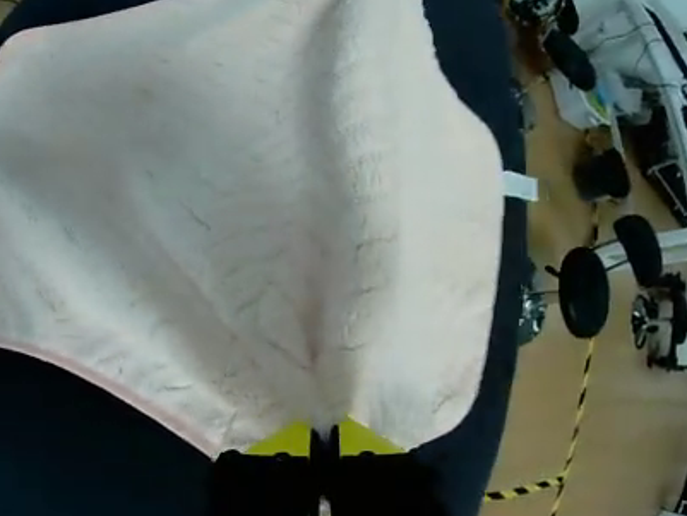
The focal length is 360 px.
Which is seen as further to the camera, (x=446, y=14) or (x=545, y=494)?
(x=545, y=494)

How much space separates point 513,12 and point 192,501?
2368 mm

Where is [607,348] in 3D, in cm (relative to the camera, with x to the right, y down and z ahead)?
(136.1, 42.1, 144.6)

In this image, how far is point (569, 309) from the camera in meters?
0.916

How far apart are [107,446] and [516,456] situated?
1.436m

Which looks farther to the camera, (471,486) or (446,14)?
(446,14)

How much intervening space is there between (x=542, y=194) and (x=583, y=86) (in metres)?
0.512

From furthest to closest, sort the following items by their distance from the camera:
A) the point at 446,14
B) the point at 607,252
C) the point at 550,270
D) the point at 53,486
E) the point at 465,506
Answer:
the point at 607,252 > the point at 550,270 > the point at 446,14 > the point at 465,506 > the point at 53,486

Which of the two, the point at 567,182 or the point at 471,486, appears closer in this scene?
the point at 471,486

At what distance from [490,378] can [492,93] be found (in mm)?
339

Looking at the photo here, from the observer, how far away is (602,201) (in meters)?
1.421

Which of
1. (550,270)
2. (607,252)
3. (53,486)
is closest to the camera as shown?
(53,486)

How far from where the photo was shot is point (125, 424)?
0.219 m

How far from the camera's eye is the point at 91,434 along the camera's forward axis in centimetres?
20.7

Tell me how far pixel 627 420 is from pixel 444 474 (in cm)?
209.7

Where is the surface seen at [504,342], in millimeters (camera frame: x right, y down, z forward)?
(171, 85, 347)

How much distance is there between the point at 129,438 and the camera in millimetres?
218

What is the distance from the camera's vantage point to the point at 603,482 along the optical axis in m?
1.347

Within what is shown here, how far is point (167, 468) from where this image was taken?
0.732 feet

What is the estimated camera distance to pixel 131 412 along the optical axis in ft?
0.729

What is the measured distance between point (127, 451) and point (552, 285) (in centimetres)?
139.1

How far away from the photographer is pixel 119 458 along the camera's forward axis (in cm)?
21.1

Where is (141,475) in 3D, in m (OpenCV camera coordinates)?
(-0.160, 0.169, 0.214)
